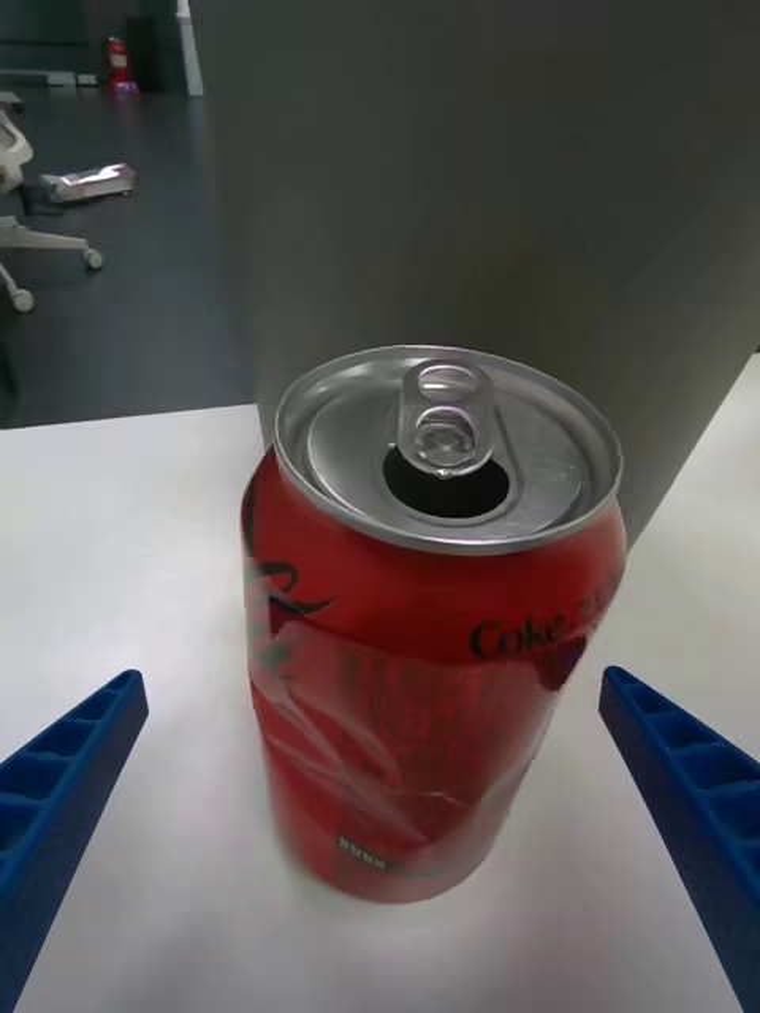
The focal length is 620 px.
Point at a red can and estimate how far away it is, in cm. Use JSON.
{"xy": [418, 578], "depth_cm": 8.2}
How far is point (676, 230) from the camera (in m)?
0.129
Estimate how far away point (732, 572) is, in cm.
26.2
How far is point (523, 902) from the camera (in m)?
0.160
